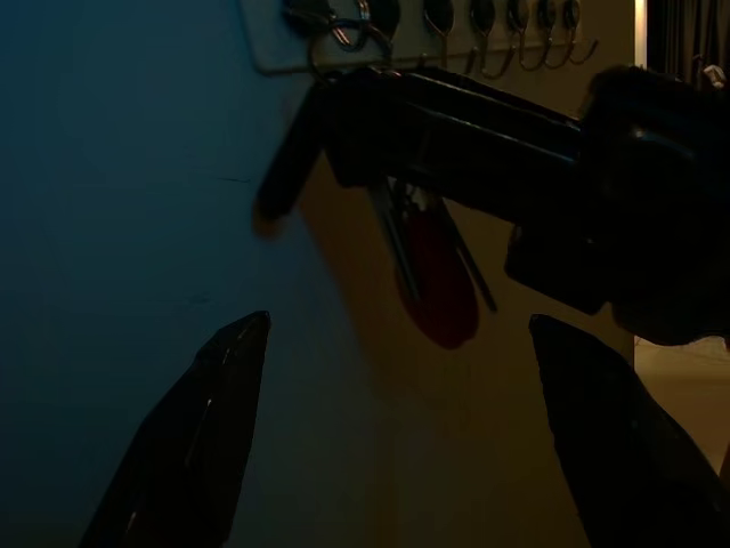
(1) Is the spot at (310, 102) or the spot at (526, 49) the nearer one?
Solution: the spot at (310, 102)
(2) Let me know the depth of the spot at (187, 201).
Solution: about 136 mm
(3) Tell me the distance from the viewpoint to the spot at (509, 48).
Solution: about 244 mm
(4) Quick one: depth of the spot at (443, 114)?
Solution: about 109 mm
